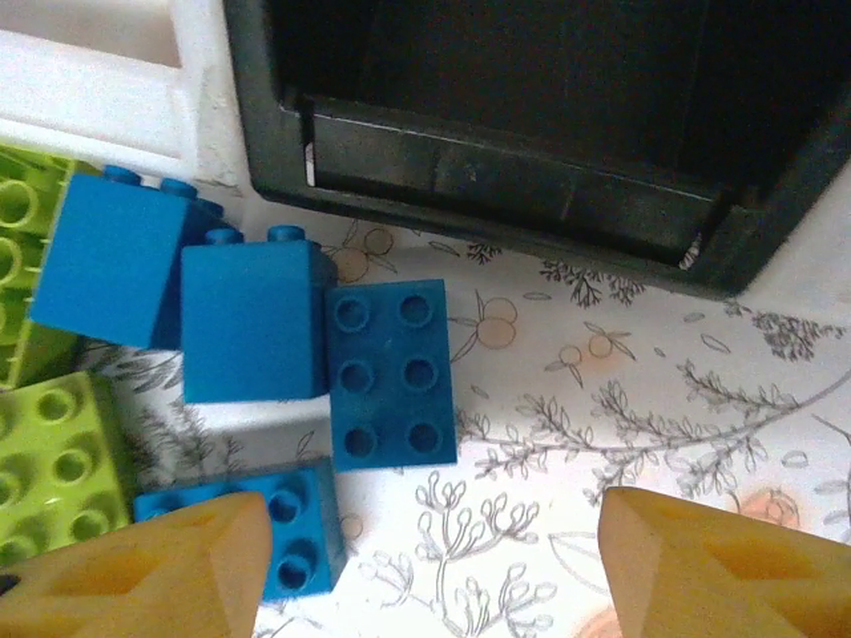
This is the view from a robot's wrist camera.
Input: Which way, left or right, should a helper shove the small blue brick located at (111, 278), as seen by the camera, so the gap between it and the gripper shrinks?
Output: Right.
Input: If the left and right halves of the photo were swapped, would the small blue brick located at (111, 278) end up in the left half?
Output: No.
